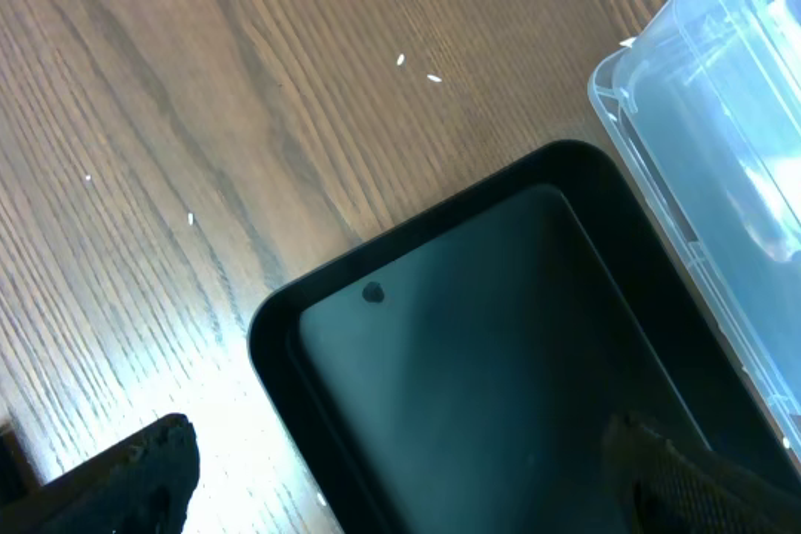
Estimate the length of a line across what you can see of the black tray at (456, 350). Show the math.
True size ≈ 19.7 cm
Opposite edges: (333, 508), (697, 312)
Apparent size = √((697 - 333)² + (508 - 312)²) = 413 px
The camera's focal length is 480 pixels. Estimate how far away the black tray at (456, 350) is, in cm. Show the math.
Distance = focal length × true size / apparent size = 480 × 19.7 / 413 = 22.9 cm
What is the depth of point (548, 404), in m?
0.253
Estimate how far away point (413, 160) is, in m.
0.264
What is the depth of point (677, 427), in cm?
25.6
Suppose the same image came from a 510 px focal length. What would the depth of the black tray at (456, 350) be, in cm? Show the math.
Distance = focal length × true size / apparent size = 510 × 19.7 / 413 = 24.3 cm
